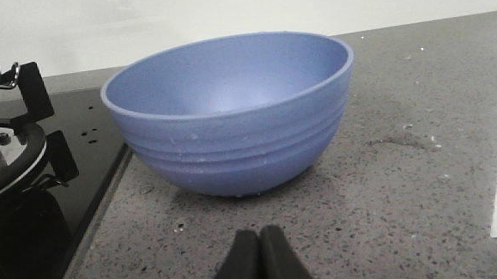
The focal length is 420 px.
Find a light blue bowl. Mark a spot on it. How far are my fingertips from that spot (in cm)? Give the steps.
Where the fingertips would meet: at (264, 258), depth ≈ 11.7 cm
Light blue bowl: at (230, 115), depth ≈ 19.7 cm
Forward = object depth - fingertip depth = 19.7 - 11.7 = 8.0 cm
Right of the fingertips ≈ -1.5 cm
Down from the fingertips ≈ -4.6 cm
Straight-line distance = √(forward² + right² + down²) = √(8.0² + (-1.5)² + (-4.6)²) = 9.3 cm
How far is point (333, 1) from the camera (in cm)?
56.7
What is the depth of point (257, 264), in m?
0.092
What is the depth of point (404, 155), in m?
0.276
